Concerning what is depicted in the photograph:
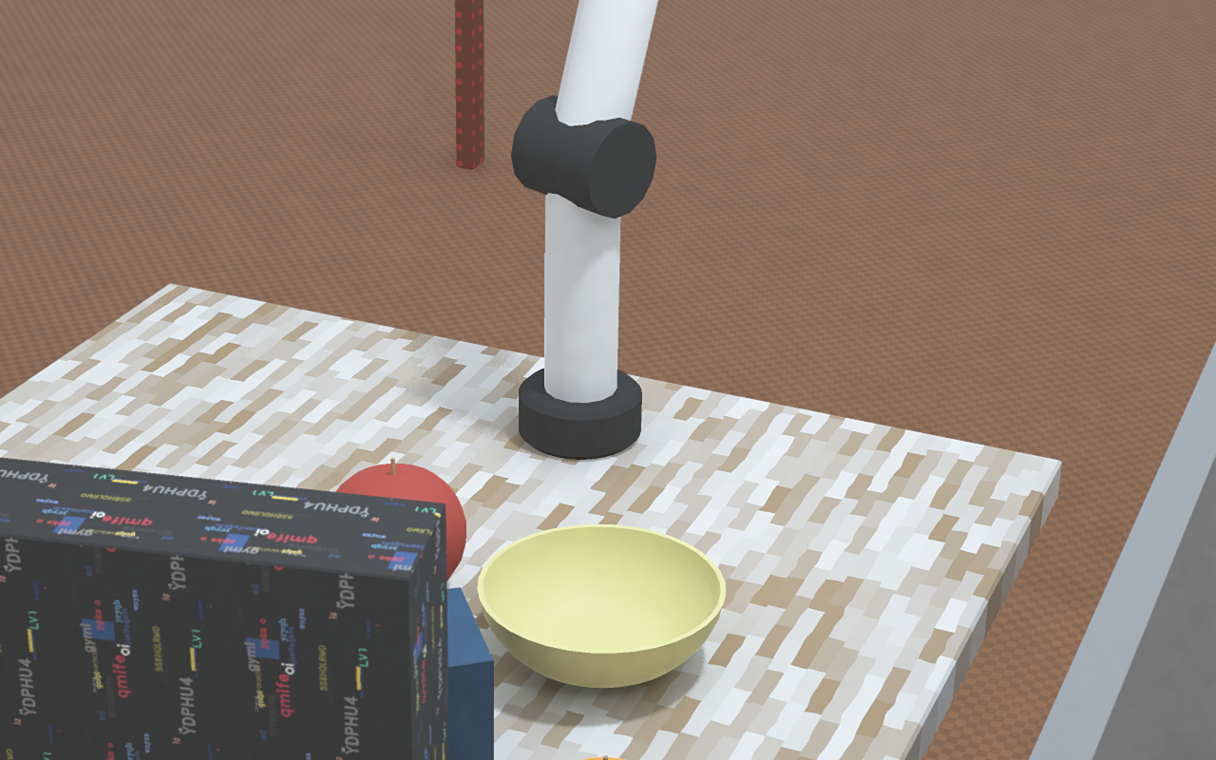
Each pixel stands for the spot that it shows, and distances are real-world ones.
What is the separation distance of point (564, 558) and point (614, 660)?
0.421 feet

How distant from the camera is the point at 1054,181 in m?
3.922

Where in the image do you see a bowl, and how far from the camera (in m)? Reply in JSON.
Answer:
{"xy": [601, 602], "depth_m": 1.377}

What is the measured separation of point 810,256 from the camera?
3620 millimetres

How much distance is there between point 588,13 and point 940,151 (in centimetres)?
264.6

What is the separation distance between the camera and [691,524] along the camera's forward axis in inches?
58.21

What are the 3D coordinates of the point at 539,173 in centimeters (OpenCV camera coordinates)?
(-4.3, -12.9, 148.8)

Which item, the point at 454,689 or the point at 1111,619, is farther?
the point at 454,689

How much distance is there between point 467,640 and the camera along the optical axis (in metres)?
1.227

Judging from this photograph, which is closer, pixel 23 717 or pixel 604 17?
pixel 23 717

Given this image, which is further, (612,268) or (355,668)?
(612,268)

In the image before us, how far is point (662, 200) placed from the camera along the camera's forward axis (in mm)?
3815

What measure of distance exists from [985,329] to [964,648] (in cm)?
207.2

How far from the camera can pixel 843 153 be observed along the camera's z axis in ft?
13.200

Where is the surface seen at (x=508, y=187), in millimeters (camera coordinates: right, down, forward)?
(-161, -312, 3854)

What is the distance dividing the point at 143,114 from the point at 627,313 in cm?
115.4

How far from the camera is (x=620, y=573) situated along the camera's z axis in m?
1.382

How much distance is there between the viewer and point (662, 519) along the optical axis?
1.484 metres
